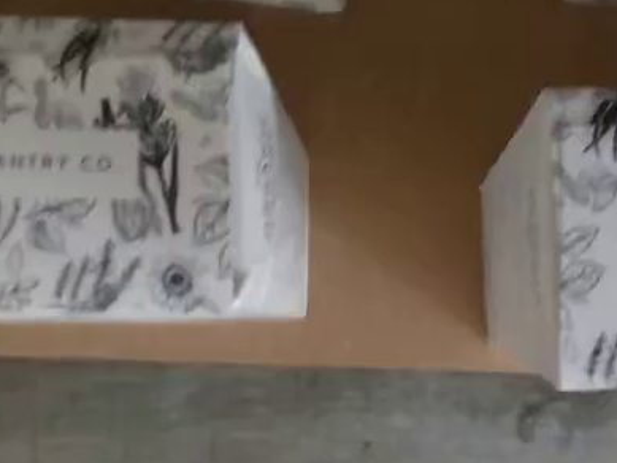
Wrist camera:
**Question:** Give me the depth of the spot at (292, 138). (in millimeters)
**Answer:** 319 millimeters

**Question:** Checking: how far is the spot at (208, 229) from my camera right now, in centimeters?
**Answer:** 20.5 centimeters

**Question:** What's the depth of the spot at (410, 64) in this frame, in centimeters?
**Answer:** 38.9 centimeters

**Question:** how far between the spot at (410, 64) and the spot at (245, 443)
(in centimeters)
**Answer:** 19.3 centimeters

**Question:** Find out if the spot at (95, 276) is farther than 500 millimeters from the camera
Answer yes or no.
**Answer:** No

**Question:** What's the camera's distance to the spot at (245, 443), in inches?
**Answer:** 17.9 inches

